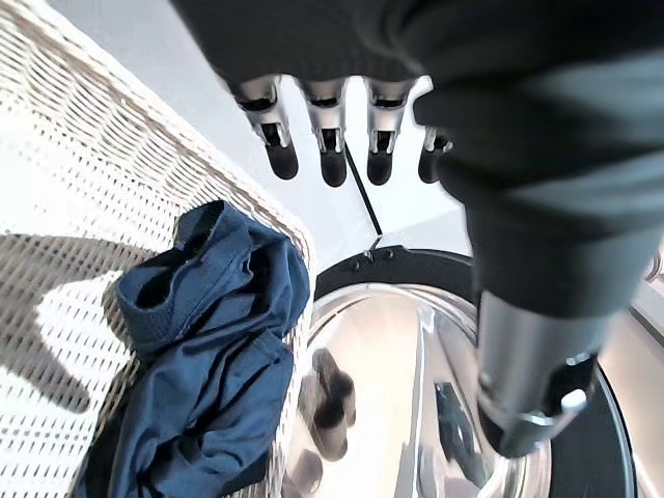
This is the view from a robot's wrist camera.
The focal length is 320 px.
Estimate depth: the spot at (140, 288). 24.5 cm
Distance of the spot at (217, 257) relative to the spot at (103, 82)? 14.3 cm
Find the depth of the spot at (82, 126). 24.2 cm
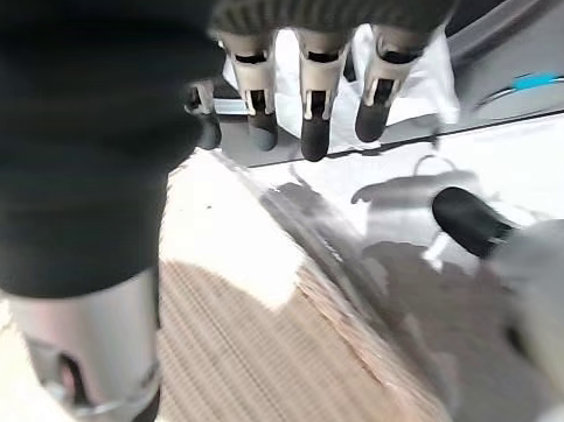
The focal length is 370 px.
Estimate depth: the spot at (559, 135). 57.4 cm
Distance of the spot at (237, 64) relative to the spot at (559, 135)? 60.9 cm
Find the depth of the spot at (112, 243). 6.4 cm
